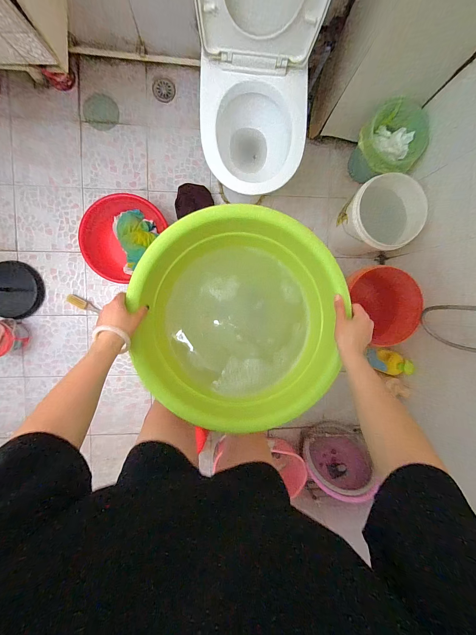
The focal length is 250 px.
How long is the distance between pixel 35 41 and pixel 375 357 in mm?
1615

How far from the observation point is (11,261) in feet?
3.784

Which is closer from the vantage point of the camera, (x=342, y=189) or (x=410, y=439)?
(x=410, y=439)

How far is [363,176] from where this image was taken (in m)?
1.199

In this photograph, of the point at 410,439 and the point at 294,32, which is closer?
the point at 410,439

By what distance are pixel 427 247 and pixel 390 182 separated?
1.075 feet

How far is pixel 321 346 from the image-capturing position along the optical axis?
0.620 m

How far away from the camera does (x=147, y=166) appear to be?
3.912 ft

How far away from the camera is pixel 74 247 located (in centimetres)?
119.0

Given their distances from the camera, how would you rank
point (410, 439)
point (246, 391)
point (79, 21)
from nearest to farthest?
point (410, 439) → point (246, 391) → point (79, 21)

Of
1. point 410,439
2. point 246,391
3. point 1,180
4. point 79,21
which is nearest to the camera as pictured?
point 410,439

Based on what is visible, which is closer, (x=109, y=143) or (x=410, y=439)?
(x=410, y=439)

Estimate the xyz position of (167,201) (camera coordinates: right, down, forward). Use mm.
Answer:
(-337, -551, 1203)

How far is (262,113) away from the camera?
90.0 centimetres

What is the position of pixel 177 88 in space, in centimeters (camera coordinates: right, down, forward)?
(-27.6, -104.0, 115.1)

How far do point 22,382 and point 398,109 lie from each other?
2042 millimetres

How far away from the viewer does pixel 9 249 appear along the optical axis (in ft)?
3.805

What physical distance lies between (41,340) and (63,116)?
101.0 centimetres

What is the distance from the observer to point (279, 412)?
0.577 meters

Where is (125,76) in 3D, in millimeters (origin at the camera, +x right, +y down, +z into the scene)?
(-503, -1078, 1131)

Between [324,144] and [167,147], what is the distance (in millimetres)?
741

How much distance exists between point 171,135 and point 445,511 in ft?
4.935

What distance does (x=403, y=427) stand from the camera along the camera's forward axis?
38.6 cm
